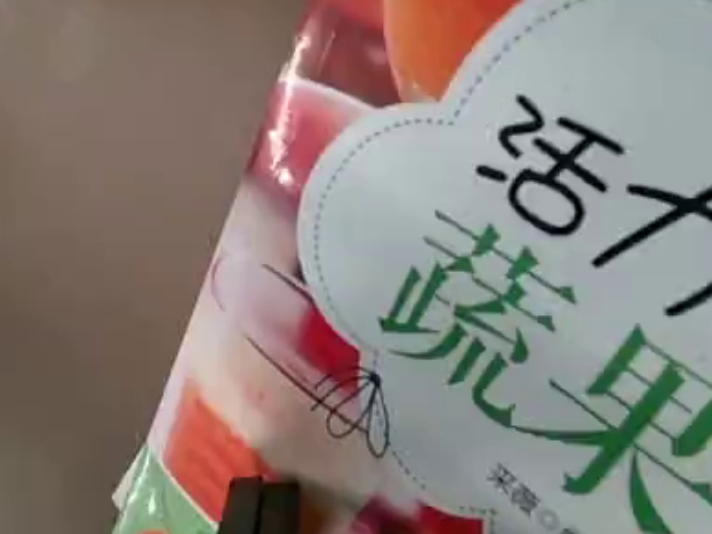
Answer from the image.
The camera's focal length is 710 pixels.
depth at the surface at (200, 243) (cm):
23
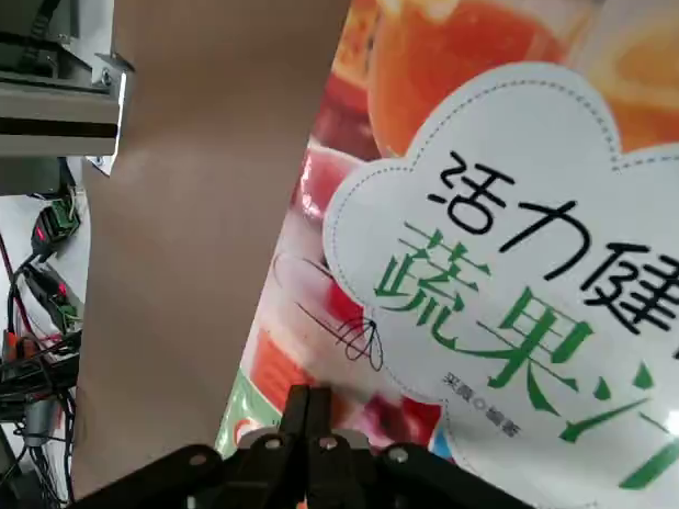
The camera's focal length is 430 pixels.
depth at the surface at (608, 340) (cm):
10
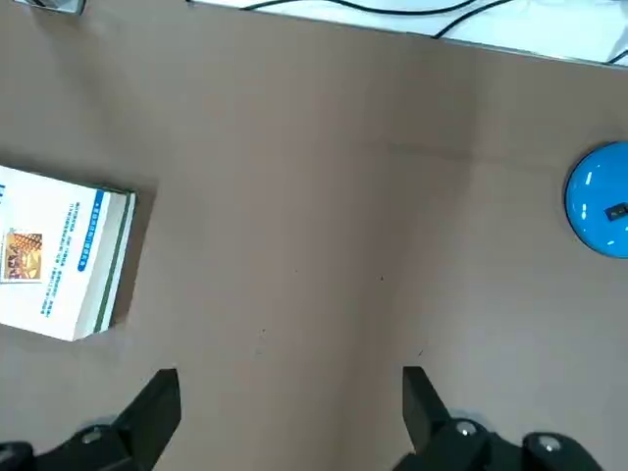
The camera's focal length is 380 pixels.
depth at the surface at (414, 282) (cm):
45
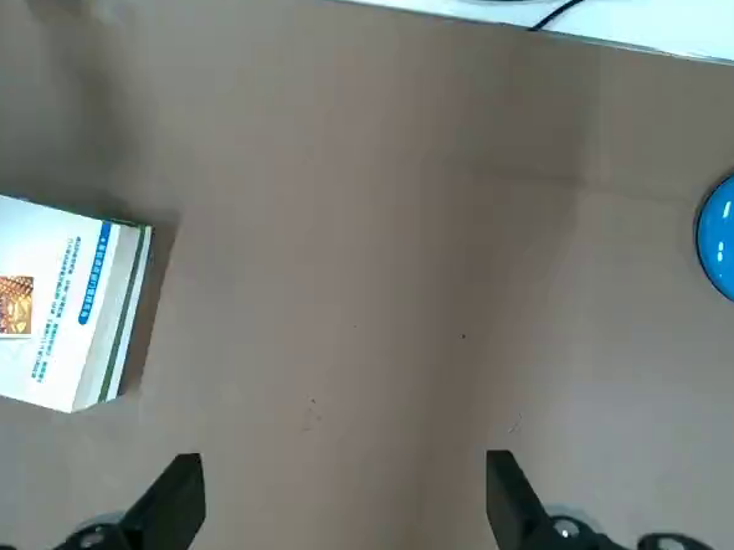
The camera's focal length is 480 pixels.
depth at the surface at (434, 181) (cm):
46
